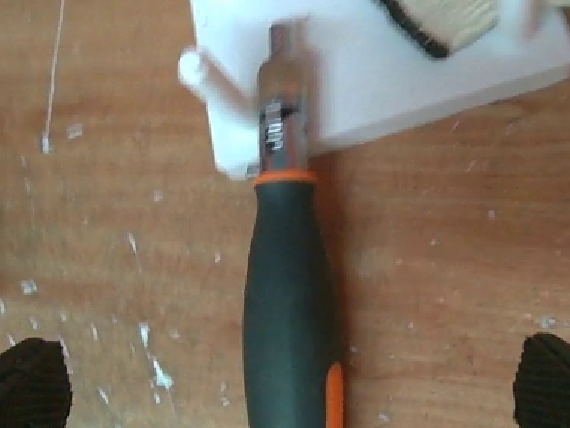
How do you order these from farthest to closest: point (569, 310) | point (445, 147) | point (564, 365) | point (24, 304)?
point (24, 304)
point (445, 147)
point (569, 310)
point (564, 365)

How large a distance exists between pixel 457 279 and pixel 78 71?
9.21 inches

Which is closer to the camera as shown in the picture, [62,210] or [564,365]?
[564,365]

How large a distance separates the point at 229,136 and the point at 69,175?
101mm

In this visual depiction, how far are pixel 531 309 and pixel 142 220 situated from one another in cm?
18.0

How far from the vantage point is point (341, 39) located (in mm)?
260

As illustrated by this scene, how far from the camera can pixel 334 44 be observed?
26.1 centimetres

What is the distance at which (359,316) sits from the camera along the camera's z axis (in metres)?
0.24

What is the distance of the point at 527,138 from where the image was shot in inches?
9.40

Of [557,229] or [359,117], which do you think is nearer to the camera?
[557,229]

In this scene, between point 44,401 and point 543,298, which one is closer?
point 44,401

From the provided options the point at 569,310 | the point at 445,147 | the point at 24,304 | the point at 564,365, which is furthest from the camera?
the point at 24,304

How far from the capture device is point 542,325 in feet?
0.73

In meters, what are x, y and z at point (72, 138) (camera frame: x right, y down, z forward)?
(-0.117, -0.042, 0.317)

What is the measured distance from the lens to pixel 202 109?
0.29 meters

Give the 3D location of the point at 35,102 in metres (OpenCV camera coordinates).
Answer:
(-0.145, -0.065, 0.331)

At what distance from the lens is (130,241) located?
28.9 centimetres

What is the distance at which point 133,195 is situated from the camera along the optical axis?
0.967 feet

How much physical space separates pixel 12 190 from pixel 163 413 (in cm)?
15.2

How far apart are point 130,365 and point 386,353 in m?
0.12

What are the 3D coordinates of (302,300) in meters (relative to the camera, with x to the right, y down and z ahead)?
(0.007, 0.032, 0.220)

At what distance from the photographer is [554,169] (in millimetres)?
233

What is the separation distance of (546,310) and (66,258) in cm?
22.5
